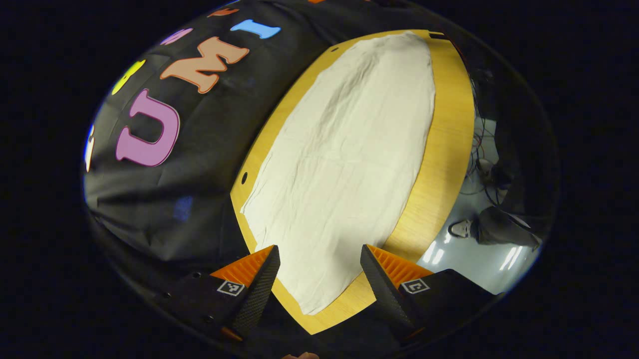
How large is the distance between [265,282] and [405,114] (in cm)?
25.8

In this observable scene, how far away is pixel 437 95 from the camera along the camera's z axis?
0.472 ft

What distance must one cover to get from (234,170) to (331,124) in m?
0.56

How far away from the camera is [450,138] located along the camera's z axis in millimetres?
128

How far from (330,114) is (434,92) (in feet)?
0.62

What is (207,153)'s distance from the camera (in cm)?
52.1

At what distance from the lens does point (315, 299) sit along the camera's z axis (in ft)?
0.56

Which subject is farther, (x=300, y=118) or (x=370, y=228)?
(x=300, y=118)

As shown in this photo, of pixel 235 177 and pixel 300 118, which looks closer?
pixel 300 118

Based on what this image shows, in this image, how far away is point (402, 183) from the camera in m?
0.16

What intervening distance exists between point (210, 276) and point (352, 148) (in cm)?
22.9

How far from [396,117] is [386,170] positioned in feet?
0.30

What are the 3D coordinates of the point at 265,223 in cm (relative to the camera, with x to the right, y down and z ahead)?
(-11.9, 10.0, 33.0)

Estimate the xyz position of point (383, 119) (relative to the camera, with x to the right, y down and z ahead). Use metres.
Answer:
(0.092, -0.104, 0.200)

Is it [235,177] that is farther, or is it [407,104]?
[235,177]

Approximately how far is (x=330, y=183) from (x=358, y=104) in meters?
0.17

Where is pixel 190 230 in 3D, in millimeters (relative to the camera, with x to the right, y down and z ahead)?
(-549, 231, 493)

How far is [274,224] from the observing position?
0.30 meters

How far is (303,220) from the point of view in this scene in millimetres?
244

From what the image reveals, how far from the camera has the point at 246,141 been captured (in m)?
0.63

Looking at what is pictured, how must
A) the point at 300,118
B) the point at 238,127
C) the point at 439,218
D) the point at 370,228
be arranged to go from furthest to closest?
the point at 238,127
the point at 300,118
the point at 370,228
the point at 439,218

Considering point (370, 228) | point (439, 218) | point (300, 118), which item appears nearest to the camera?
point (439, 218)

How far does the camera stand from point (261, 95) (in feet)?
1.87
